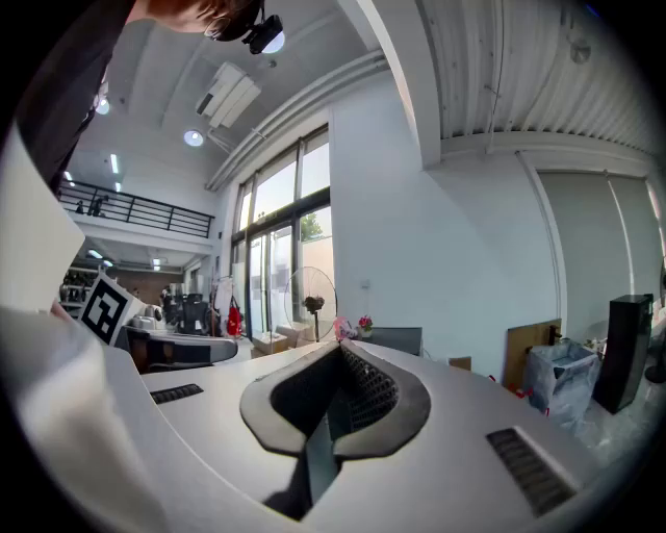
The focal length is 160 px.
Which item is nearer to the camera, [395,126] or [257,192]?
[395,126]

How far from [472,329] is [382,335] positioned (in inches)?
34.75

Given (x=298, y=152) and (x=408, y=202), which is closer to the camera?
(x=408, y=202)

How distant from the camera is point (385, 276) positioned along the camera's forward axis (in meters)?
1.546

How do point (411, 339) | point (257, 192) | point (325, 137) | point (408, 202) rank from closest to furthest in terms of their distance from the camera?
point (411, 339) → point (408, 202) → point (325, 137) → point (257, 192)

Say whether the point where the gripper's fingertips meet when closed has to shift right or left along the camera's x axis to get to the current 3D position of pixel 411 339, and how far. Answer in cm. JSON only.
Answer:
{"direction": "right", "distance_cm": 46.1}

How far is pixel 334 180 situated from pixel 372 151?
62.6cm

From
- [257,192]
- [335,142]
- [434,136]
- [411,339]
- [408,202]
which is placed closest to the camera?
[411,339]

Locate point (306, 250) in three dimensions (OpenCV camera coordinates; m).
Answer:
(-0.536, -0.245, 2.582)

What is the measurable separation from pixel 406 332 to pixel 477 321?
2.402ft

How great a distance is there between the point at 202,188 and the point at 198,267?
9.132 feet

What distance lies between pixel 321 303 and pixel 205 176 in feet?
20.545

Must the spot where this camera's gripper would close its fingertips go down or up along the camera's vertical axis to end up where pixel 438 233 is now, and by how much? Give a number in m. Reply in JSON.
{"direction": "up", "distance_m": 0.348}

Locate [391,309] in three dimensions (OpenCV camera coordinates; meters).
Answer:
(0.528, 0.444, 1.482)

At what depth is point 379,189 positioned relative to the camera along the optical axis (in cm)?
165.5

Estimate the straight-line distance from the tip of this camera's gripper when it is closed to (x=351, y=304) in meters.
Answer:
1.654

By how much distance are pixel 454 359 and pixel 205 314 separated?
4004 mm

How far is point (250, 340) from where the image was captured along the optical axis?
3.100 metres

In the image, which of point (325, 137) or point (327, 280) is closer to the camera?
point (327, 280)

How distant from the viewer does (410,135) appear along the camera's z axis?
1.494 meters

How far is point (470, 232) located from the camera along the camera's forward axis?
116.8 cm

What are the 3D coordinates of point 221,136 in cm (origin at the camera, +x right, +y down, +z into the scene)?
(-333.7, -364.6, 308.1)

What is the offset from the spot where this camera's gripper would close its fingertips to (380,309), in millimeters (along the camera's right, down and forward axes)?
(433, 403, 1432)

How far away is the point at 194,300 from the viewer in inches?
90.16

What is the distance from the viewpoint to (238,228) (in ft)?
13.211

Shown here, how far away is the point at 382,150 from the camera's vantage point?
5.460 feet

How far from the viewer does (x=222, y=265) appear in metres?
3.781
